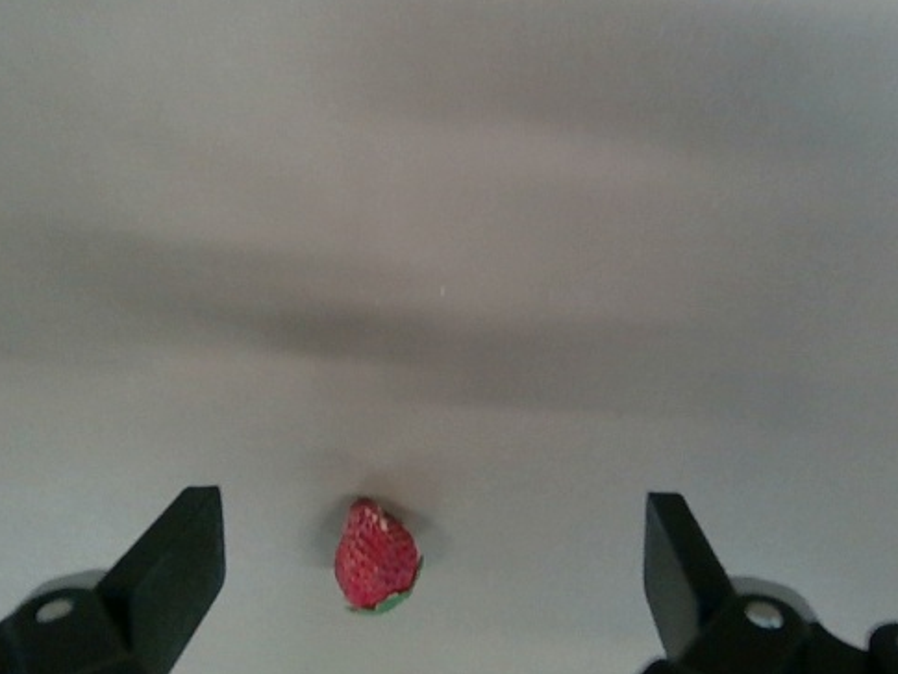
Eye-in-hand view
(1) Distance from the jaw tips to the red strawberry along the approach axis?
A: 5.9 in
B: 3.1 in
C: 0.8 in
D: 1.6 in
Solution: B
(2) What is the lateral distance, with direction, from the gripper tips to the red strawberry?
A: 1.0 in to the left
B: 1.0 in to the right
Solution: A
(3) Using the camera on my hand, how far up or down is the red strawberry from where I point?
A: 2.3 in down
B: 2.3 in up
Solution: A
